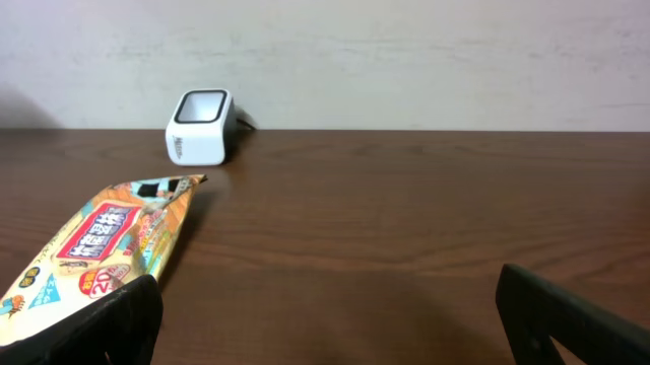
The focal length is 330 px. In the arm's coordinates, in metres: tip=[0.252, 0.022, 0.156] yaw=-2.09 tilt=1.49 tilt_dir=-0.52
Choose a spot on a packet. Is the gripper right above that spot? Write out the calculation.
Packet: pixel (112, 246)
Spot straight below the gripper: below the picture
Gap right in the picture ≈ -0.197 m
Gap up in the picture ≈ 0.166 m
Picture right, in the arm's axes = (cos(yaw), sin(yaw)) = (cos(-2.09), sin(-2.09)) = (-0.496, -0.868)
Picture up, in the arm's axes = (-sin(yaw), cos(yaw)) = (0.868, -0.496)
Move = gap right · picture right + gap up · picture up = -0.197 · (-0.496, -0.868) + 0.166 · (0.868, -0.496) = (0.242, 0.089) m
New position = tip + move = (0.252, 0.022) + (0.242, 0.089) = (0.494, 0.111) m
Distance to move = √(0.242² + 0.089²) = 0.258 m
Lined up (within 0.02 m)? 0.258 ≥ 0.02, so no
